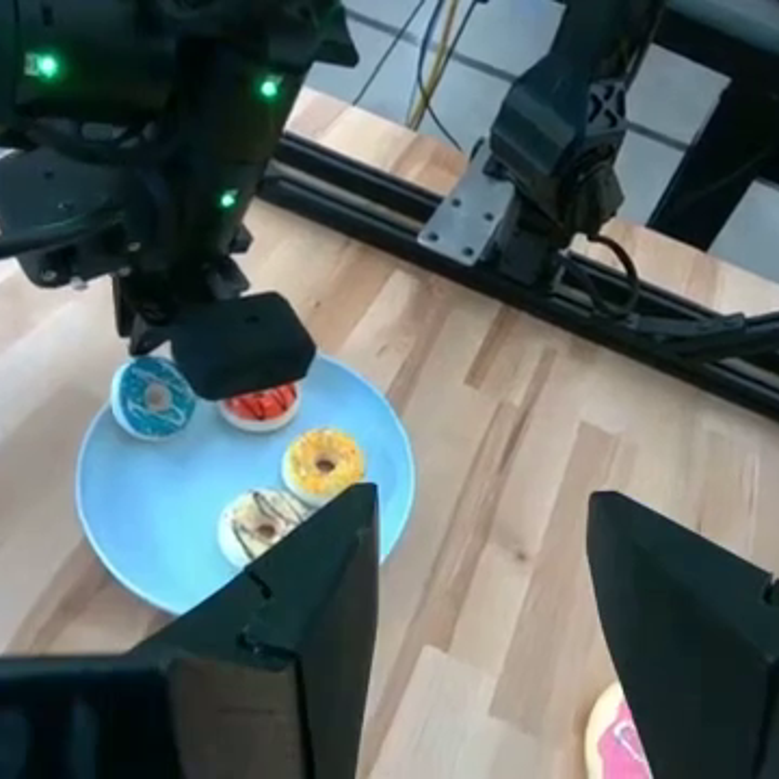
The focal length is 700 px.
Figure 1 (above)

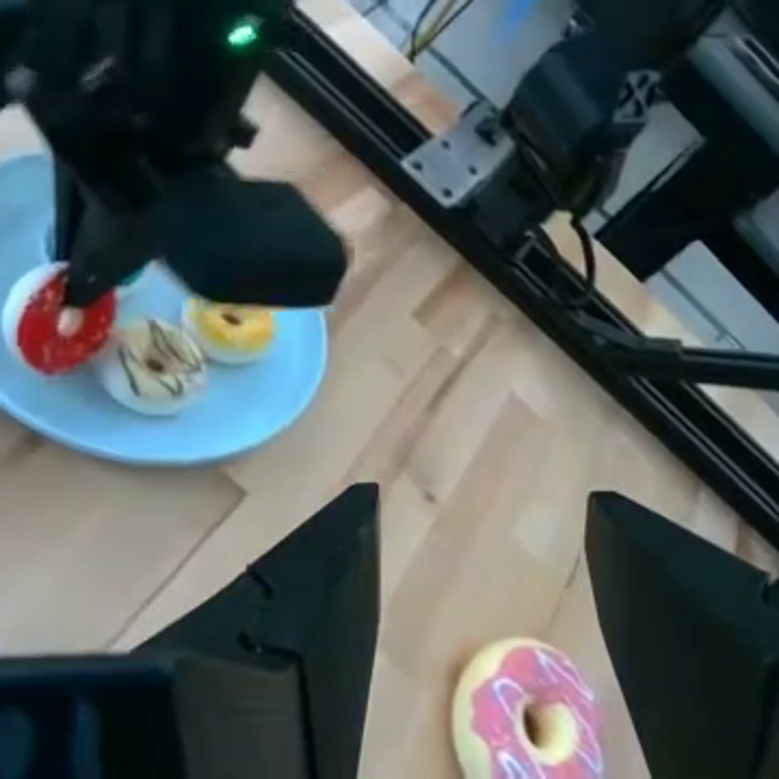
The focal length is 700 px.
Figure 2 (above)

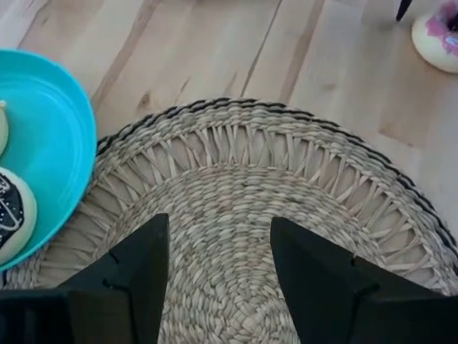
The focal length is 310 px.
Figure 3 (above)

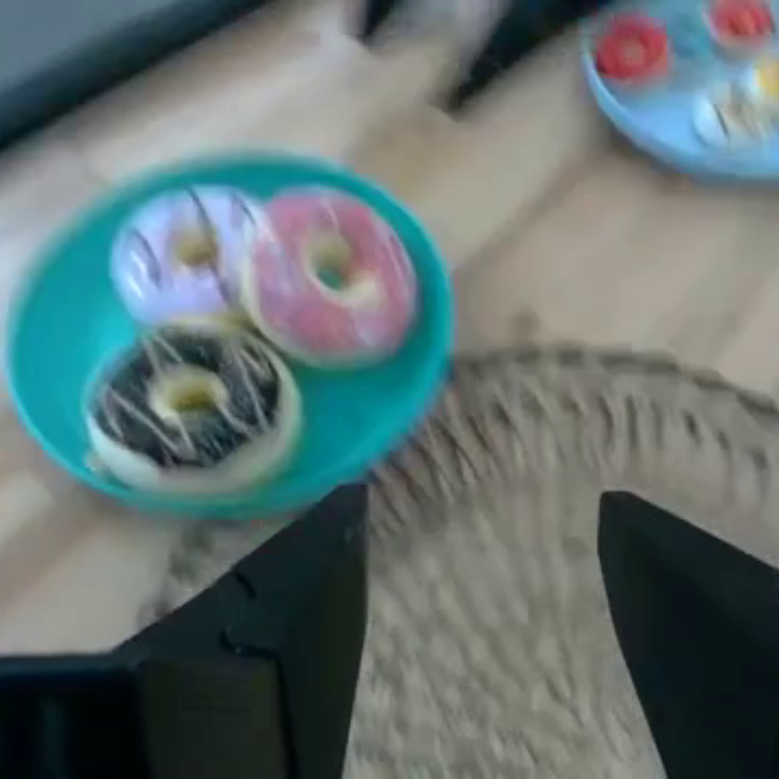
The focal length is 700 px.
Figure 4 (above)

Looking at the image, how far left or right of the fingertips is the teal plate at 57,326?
185 mm to the left
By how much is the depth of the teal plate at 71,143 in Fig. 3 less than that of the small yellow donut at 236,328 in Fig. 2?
90 mm
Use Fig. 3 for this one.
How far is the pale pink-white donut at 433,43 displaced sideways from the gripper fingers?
221 mm to the right
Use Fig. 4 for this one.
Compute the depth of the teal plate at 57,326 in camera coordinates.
325 mm
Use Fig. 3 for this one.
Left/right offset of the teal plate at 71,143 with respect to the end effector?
121 mm to the left
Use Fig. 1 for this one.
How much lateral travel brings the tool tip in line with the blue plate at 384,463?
39 mm to the left
